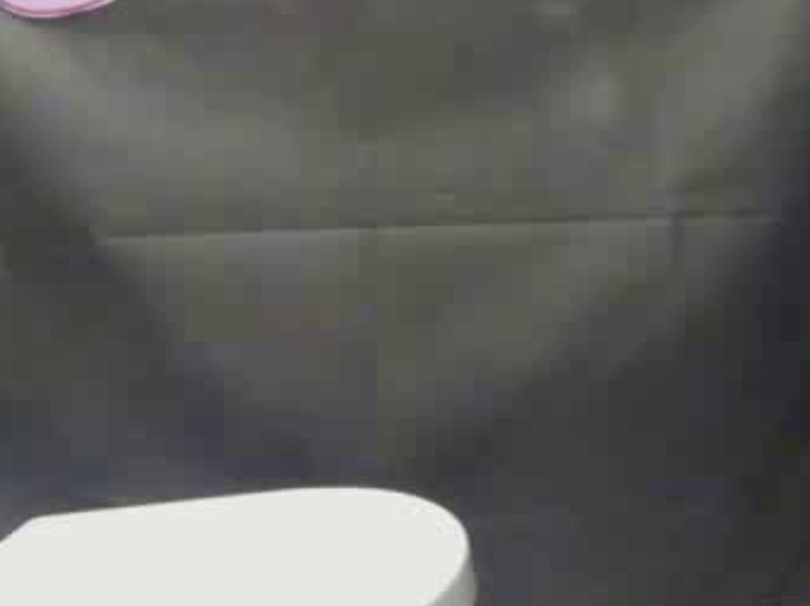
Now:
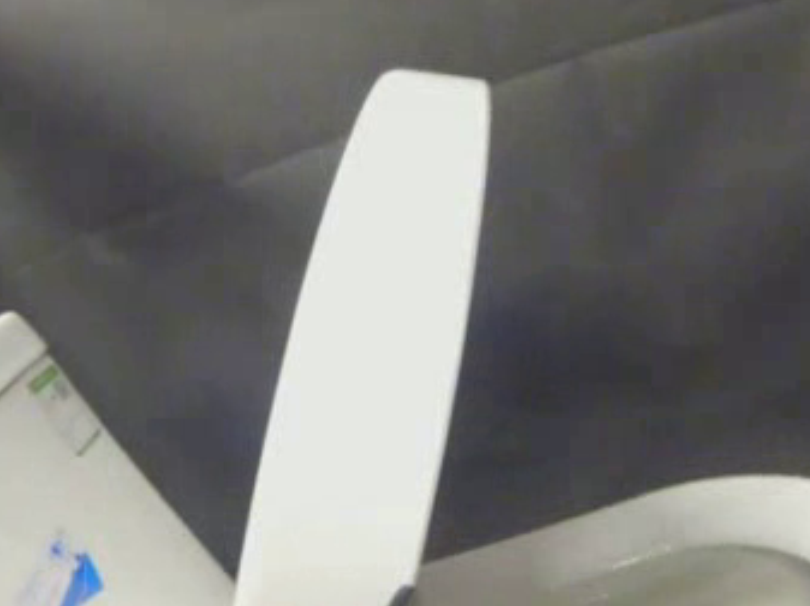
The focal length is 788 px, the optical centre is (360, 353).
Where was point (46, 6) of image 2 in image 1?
[30, 63]
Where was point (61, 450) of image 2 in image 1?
out of view
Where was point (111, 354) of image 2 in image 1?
out of view
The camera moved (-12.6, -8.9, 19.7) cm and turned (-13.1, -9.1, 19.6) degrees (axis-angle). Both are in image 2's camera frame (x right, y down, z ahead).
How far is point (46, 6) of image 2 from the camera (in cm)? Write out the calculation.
Same point in image 1: (30, 63)
Lens distortion: too large to triangulate
Estimated depth: about 63.1 cm
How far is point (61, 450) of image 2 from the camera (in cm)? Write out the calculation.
Same point in image 1: out of view, so can't triangulate
Estimated depth: about 46.9 cm
